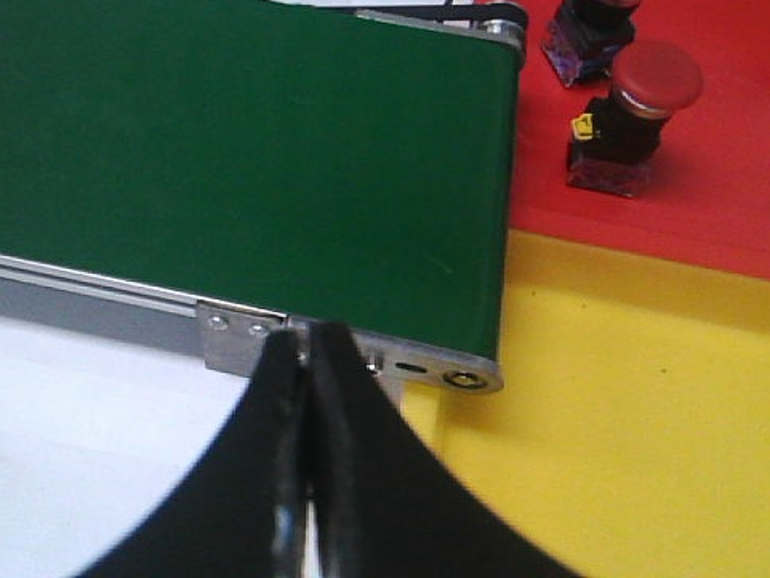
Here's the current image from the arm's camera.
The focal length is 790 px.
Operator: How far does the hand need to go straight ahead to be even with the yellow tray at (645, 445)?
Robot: In the pointing direction, the distance still to close between the jaws and the yellow tray at (645, 445) is 175 mm.
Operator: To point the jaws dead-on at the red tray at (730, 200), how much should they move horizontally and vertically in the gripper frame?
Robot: Aligning the claw with the red tray at (730, 200) in the gripper frame takes 211 mm right and 81 mm down.
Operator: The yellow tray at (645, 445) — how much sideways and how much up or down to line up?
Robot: You point straight at the yellow tray at (645, 445) after moving 140 mm right and 152 mm down.
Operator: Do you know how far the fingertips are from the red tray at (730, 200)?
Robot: Measured at the fingertips, my distance to the red tray at (730, 200) is 354 mm.
